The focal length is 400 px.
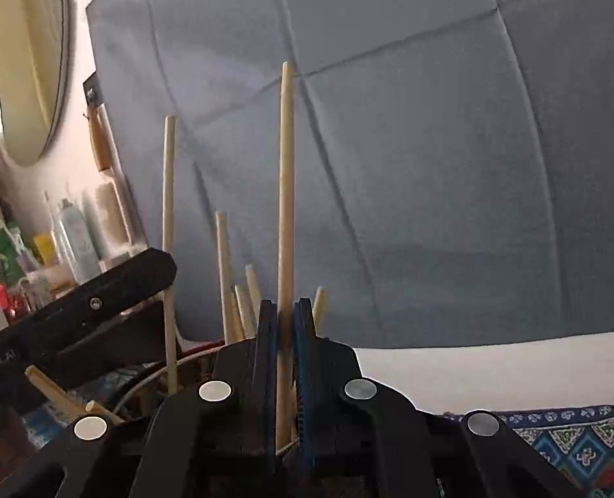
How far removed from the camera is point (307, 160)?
41.3 centimetres

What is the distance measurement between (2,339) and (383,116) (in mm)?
340

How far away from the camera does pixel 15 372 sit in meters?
0.108

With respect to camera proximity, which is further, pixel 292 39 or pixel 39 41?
pixel 39 41

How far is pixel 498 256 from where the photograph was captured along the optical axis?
1.118ft

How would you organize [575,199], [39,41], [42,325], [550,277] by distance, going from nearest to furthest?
[42,325]
[575,199]
[550,277]
[39,41]

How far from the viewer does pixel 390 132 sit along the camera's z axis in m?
0.355

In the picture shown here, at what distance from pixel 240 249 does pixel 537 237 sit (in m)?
0.352

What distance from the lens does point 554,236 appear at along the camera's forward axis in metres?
0.306

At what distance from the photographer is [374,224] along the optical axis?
39.8cm

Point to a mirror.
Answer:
[30, 47]

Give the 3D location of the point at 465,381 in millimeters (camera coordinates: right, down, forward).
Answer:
(158, 133, 361)

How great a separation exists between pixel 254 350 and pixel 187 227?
19.22 inches

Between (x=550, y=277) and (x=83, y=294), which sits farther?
(x=550, y=277)

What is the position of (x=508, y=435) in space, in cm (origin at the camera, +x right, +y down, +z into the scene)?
(4.1, 3.9, 6.8)

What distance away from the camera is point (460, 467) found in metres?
0.069

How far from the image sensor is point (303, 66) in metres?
0.377

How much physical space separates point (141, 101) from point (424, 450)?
1.929 feet
